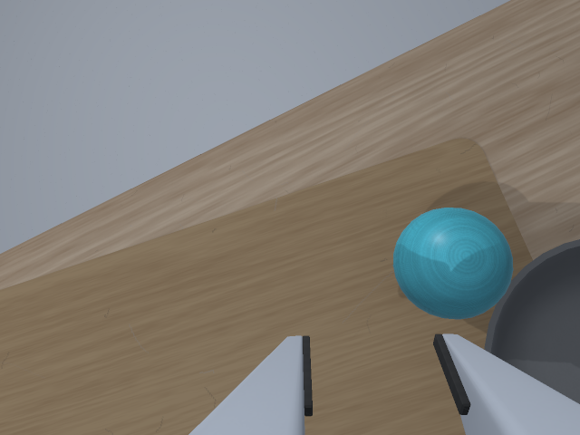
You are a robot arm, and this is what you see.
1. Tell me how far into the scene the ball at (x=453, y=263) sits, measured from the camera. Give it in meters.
Depth: 0.172 m.
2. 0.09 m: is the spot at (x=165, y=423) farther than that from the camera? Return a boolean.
True
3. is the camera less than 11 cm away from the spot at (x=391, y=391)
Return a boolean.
False
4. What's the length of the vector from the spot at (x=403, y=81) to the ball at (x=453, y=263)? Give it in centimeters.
Roughly 13.0 cm.
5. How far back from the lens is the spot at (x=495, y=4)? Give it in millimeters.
974 mm from the camera.
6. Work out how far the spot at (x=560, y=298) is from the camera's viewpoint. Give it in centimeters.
Its depth is about 20.8 cm.
